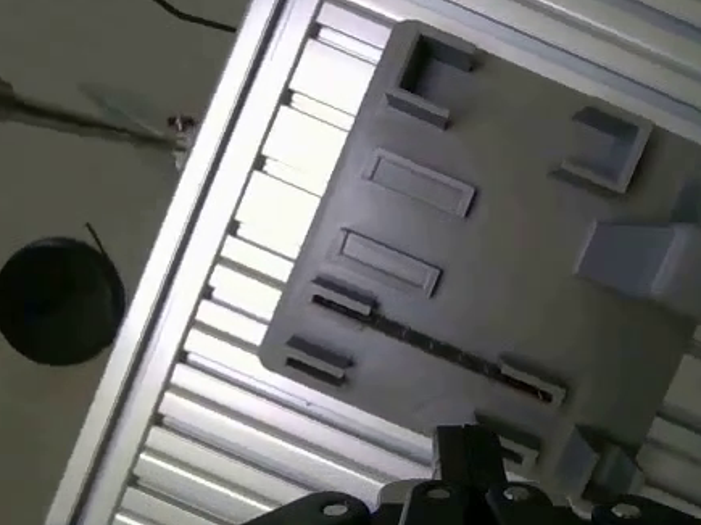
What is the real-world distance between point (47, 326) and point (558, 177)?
3.614ft

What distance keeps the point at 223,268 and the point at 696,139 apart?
0.272 metres

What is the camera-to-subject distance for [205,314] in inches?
14.56

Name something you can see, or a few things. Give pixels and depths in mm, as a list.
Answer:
- gray fixture tray (540, 231): 337 mm
- tall gray post (663, 258): 205 mm

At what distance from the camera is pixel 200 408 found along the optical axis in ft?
1.223

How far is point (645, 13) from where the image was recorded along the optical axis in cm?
32.9

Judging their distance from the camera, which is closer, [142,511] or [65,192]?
[142,511]

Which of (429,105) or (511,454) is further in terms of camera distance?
(511,454)

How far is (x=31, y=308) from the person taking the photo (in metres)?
1.201

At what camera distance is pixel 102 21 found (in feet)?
3.860

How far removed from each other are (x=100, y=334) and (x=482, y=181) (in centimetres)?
101.9

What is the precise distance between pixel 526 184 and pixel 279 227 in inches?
5.43

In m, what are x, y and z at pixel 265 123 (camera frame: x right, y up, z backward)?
(-0.046, 0.077, -0.358)

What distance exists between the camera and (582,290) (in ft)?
1.106

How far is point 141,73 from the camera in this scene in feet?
3.857

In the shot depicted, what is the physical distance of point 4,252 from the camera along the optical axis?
1236mm

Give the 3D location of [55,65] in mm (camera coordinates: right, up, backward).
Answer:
(-530, 357, -1194)
